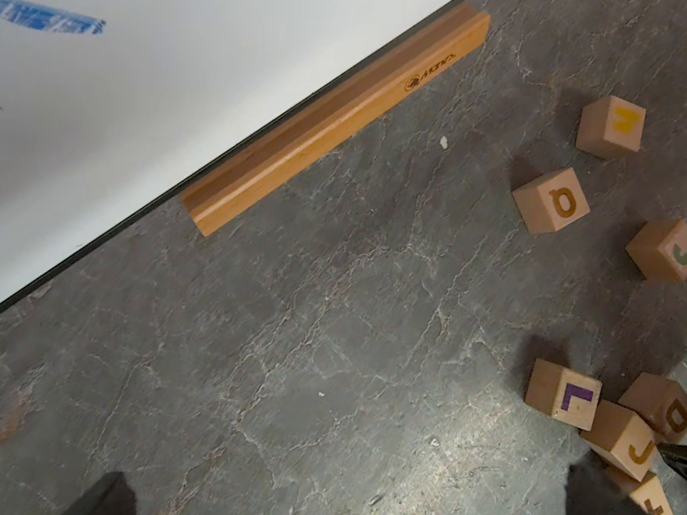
Input: Determine which is closer to the fingertips between the light-wood letter block at (562, 393) and the whiteboard at (1, 1). Reply in plain English.
Output: The whiteboard sits closer.
